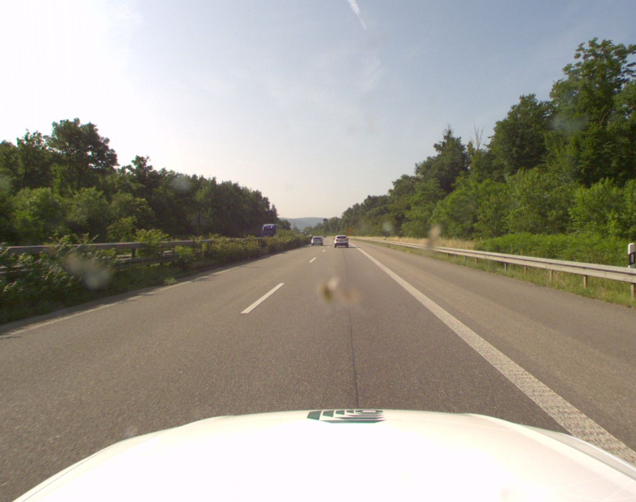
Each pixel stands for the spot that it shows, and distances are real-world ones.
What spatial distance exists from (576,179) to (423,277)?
27528 millimetres

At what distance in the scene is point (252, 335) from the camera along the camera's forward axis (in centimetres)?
731

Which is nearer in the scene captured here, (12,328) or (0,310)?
(12,328)

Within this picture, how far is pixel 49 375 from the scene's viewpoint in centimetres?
552

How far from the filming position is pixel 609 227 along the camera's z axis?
79.1 ft

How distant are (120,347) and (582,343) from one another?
21.4 ft

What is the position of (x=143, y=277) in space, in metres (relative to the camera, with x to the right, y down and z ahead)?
(-5.55, 0.83, 15.24)

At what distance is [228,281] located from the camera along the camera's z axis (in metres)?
16.3

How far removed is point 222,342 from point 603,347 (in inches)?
208

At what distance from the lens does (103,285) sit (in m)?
12.8

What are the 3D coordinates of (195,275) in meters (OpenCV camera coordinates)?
(-4.96, 0.98, 19.31)

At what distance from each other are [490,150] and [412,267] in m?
50.3

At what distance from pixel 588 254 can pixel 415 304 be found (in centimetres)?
783

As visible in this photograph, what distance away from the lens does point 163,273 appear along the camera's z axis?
17.1 m

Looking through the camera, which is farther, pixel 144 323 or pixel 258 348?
pixel 144 323

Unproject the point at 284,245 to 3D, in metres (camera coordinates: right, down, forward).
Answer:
(-3.50, -0.62, 50.04)

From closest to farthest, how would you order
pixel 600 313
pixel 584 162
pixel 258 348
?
1. pixel 258 348
2. pixel 600 313
3. pixel 584 162

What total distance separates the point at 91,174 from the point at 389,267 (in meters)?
67.7

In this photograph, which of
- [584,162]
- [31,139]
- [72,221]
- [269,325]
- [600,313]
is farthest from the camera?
[31,139]

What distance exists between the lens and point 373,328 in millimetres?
7685

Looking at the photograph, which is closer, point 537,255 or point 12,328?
point 12,328

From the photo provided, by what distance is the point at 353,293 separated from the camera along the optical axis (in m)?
12.3

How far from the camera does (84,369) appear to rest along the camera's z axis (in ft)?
18.5
